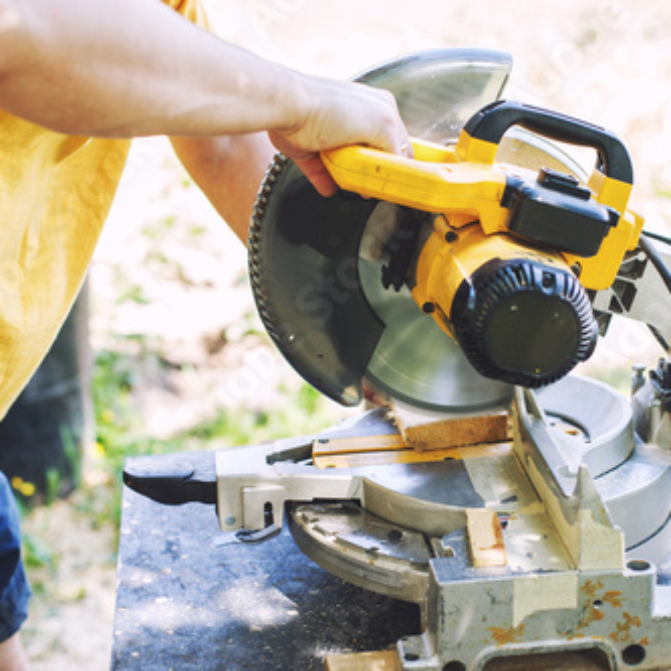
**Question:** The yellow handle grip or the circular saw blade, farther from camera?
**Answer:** The circular saw blade.

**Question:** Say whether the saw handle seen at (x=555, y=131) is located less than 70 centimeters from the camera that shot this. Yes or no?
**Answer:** No.

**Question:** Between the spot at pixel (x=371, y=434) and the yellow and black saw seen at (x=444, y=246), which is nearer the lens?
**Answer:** The yellow and black saw seen at (x=444, y=246).

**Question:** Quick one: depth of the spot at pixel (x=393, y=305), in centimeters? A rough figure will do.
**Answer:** 133 centimeters.

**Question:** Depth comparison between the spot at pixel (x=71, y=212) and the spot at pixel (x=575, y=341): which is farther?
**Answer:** The spot at pixel (x=71, y=212).

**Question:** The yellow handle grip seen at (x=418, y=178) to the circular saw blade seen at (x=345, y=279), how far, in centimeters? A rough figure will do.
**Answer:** 20 centimeters.

